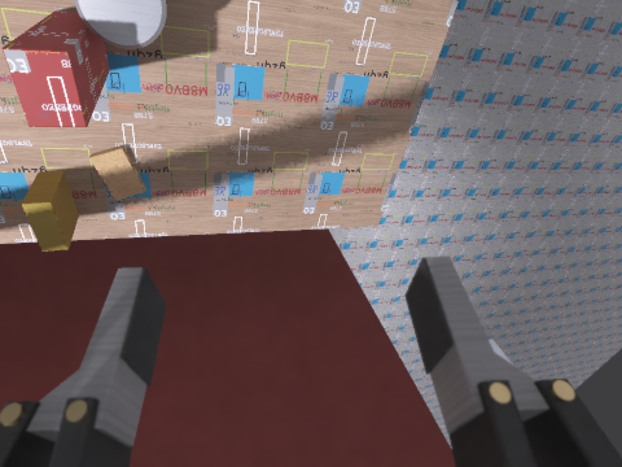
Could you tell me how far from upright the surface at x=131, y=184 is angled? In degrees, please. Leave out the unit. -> 89
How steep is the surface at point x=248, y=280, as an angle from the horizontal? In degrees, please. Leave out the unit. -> 90
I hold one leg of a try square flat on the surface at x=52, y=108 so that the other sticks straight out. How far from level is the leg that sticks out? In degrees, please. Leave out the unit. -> 90
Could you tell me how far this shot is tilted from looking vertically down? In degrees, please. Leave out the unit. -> 43
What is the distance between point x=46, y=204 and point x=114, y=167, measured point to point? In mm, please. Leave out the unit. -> 98
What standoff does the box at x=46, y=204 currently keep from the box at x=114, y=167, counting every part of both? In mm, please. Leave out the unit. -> 42
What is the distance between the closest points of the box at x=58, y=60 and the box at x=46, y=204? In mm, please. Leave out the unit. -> 136
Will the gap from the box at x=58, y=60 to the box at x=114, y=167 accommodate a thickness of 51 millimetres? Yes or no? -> yes
